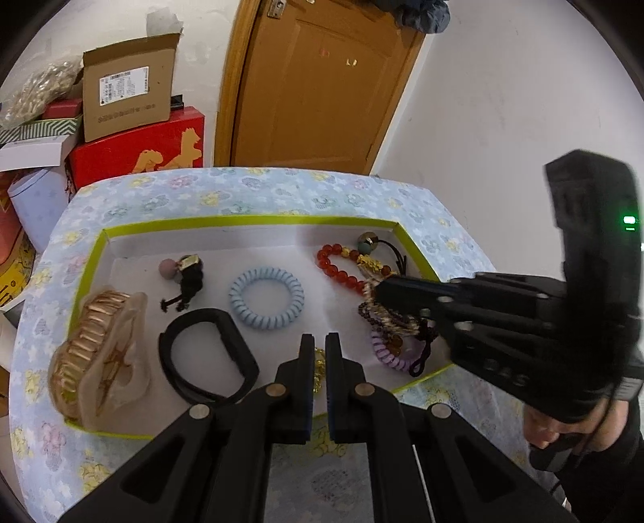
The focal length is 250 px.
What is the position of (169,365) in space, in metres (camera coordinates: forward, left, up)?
(0.115, 0.085, -0.051)

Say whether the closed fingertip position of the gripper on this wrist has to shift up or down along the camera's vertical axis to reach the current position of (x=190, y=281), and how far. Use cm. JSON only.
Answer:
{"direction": "up", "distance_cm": 3.1}

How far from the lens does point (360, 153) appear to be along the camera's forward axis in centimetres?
120.8

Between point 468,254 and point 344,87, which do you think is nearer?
point 468,254

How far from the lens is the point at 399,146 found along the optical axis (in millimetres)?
1237

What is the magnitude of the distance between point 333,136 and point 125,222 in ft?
3.408

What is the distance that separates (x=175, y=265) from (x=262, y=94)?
0.800m

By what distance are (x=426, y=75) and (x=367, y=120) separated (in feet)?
1.523

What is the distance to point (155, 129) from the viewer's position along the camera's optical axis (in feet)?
1.460

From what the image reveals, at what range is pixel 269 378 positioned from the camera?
14.2 centimetres

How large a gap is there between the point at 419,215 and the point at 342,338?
0.257 meters

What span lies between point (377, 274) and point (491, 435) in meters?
0.189

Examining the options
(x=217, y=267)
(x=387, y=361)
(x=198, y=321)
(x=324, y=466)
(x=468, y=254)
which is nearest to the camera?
(x=324, y=466)

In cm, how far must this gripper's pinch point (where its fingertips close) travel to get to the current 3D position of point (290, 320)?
4.6

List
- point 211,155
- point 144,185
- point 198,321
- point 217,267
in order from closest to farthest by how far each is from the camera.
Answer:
point 198,321, point 217,267, point 144,185, point 211,155

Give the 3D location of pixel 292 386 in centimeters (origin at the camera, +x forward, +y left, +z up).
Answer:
(8.2, 0.9, -3.9)

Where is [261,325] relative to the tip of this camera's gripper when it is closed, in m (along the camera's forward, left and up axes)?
(0.030, 0.038, 0.002)

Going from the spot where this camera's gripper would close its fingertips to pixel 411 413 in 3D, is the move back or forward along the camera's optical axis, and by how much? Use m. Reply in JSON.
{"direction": "back", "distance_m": 0.061}

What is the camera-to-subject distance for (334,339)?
0.371 ft

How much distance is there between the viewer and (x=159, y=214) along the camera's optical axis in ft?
0.694

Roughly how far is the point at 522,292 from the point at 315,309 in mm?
143

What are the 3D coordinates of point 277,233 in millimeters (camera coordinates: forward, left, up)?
(208, 35, 37)

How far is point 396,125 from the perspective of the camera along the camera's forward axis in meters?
1.172

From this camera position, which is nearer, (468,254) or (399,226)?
(399,226)

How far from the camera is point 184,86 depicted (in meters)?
0.510

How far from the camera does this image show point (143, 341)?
4.96 inches

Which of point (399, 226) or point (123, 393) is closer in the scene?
point (123, 393)
